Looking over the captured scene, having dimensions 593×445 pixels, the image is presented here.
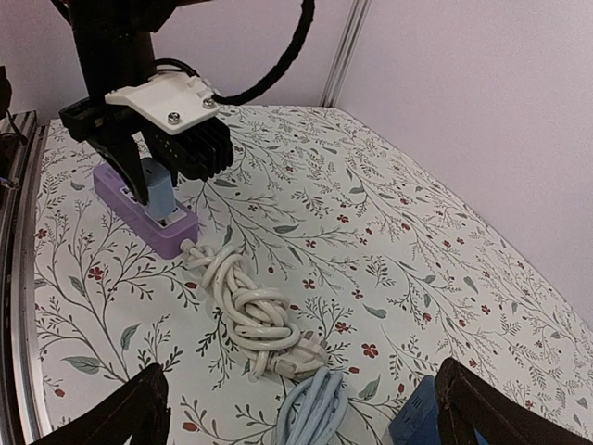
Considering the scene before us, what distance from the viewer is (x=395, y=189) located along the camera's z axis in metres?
0.545

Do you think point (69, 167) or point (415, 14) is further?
point (415, 14)

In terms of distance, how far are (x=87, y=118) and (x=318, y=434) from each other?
25.3cm

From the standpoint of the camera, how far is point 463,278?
40.1 centimetres

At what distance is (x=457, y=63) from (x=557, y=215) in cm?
35.6

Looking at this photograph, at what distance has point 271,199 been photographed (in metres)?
0.421

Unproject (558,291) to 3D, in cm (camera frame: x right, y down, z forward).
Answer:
(48.9, 13.3, 44.4)

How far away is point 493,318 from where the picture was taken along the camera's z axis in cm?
35.2

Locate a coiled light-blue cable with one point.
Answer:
[315,408]

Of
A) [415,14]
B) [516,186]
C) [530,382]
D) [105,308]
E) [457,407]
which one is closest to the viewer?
[457,407]

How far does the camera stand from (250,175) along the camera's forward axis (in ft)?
1.485

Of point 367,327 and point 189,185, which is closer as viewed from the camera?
point 367,327

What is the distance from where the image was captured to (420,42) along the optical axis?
0.590 m

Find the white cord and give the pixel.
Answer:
(255, 311)

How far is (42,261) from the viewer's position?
24.2cm

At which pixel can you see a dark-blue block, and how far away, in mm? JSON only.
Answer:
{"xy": [417, 425], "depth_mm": 178}

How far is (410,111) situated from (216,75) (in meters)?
0.442

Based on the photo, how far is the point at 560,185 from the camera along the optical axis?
1.386 ft

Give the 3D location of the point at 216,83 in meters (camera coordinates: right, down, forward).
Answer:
(-0.181, -0.303, 0.641)

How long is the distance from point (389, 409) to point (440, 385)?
184mm
